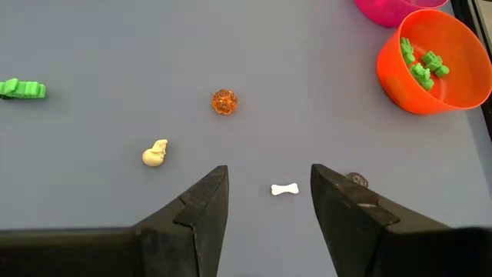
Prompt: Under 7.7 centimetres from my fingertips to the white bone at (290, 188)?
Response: No.

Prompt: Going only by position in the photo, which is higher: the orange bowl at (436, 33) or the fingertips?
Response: The orange bowl at (436, 33).

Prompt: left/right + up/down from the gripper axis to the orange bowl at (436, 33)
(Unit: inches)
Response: Right by 8.5 inches; up by 2.6 inches.

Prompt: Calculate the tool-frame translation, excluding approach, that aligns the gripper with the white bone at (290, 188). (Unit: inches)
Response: Right by 1.2 inches; down by 2.6 inches.

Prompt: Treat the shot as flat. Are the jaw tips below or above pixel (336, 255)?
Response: Above.

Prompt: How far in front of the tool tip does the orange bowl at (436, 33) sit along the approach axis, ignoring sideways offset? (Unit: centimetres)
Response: 22.1 centimetres.

